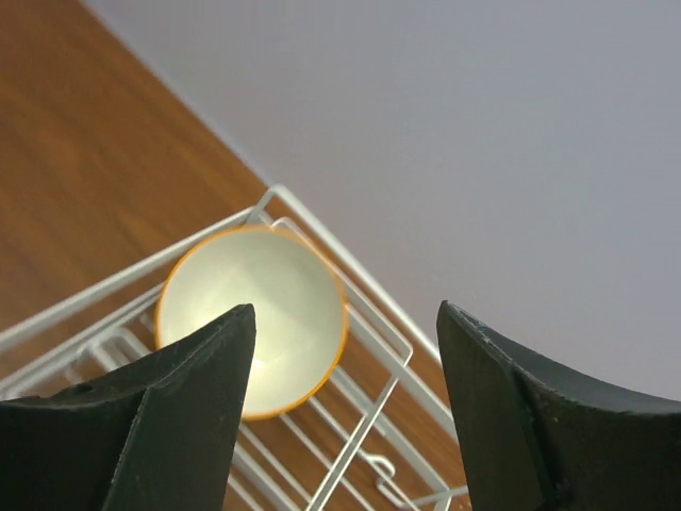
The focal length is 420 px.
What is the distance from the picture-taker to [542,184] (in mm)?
363

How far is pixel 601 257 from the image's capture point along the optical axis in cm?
36.8

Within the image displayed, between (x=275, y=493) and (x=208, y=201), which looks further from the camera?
(x=208, y=201)

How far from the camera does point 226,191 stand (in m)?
0.436

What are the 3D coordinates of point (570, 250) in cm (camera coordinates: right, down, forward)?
(20.1, -1.0, 37.7)

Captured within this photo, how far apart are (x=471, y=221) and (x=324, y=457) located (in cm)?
25.0

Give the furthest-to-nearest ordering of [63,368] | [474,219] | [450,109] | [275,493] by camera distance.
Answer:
[474,219] > [450,109] > [275,493] > [63,368]

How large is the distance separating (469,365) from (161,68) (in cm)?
50.2

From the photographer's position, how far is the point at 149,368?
0.087 meters

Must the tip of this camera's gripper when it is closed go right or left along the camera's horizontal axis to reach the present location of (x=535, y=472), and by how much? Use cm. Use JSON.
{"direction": "right", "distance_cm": 3.4}

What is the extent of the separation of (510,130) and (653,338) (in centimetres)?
23.3

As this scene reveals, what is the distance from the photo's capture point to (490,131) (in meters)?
0.360

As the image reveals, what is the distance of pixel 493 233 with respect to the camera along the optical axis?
0.402m

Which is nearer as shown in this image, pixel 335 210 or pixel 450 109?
pixel 450 109

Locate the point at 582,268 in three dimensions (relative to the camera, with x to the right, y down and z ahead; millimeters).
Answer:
(214, 6, 381)

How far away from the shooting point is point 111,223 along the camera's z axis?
1.122ft

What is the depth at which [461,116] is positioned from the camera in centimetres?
36.5

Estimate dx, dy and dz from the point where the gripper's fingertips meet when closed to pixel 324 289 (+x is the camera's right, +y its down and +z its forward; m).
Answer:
(-0.014, -0.001, 0.116)

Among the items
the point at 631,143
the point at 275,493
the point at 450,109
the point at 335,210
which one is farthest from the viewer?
the point at 335,210

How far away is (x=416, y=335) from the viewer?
19.04 inches

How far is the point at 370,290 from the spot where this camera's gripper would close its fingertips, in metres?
0.333

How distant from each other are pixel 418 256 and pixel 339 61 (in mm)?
207

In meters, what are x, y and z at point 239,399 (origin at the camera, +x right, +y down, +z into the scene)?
(-0.034, 0.043, 0.129)

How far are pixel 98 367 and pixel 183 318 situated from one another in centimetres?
9.1

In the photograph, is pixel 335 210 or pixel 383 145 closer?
pixel 383 145

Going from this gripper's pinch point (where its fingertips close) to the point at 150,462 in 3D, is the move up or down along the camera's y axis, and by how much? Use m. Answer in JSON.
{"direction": "down", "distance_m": 0.017}

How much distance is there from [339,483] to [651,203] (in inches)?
13.25
